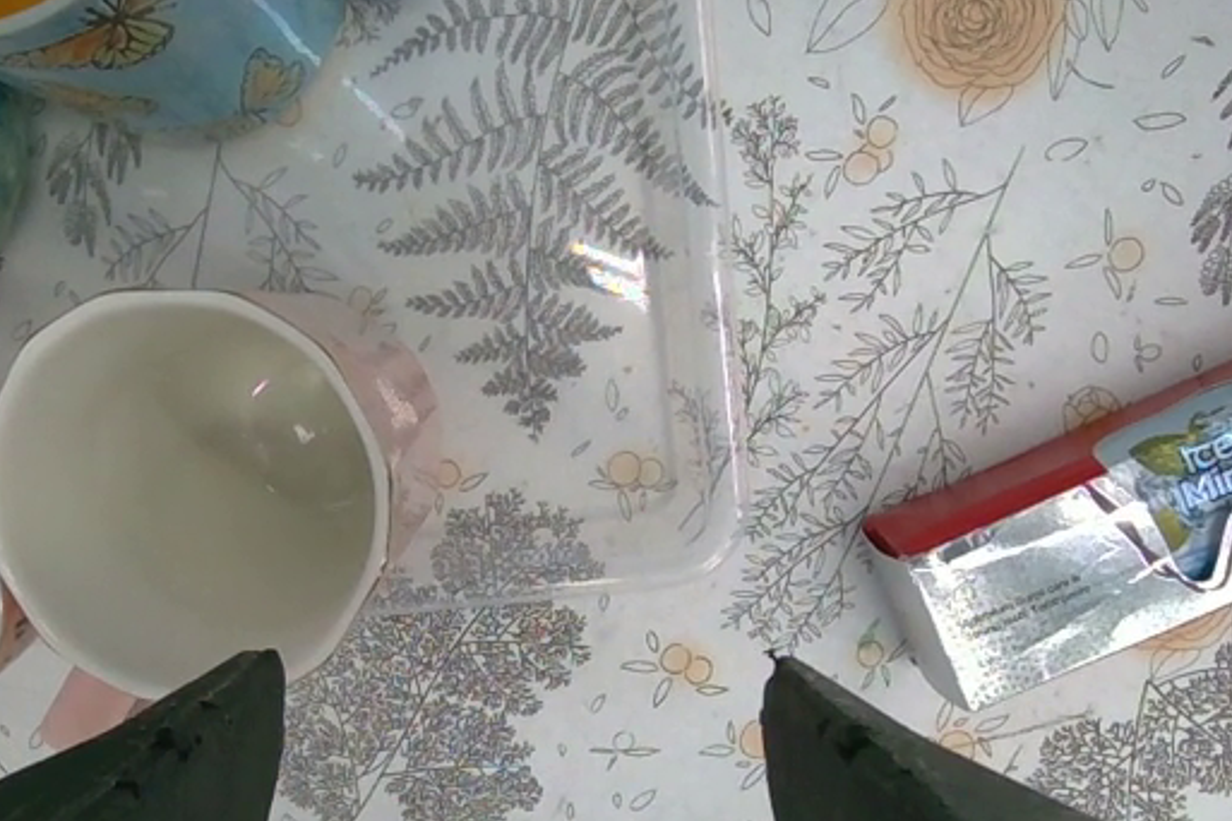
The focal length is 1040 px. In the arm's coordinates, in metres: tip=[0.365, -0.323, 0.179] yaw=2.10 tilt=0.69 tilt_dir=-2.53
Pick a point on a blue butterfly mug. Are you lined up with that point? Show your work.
Blue butterfly mug: at (169, 42)
Going straight down, the gripper lands at: (559, 506)
Offset right in the picture ≈ -0.077 m
Offset up in the picture ≈ 0.108 m
Picture right, in the arm's axes = (cos(yaw), sin(yaw)) = (cos(2.10), sin(2.10)) = (-0.505, 0.863)
Picture up, in the arm's axes = (-sin(yaw), cos(yaw)) = (-0.863, -0.505)
Move = offset right × picture right + offset up × picture up = -0.077 × (-0.505, 0.863) + 0.108 × (-0.863, -0.505) = (-0.054, -0.121) m
Target = tip + move = (0.365, -0.323) + (-0.054, -0.121) = (0.311, -0.444) m
Length of the move = √((-0.054)² + (-0.121)²) = 0.133 m
Lined up (within 0.02 m)? 0.133 ≥ 0.02, so no
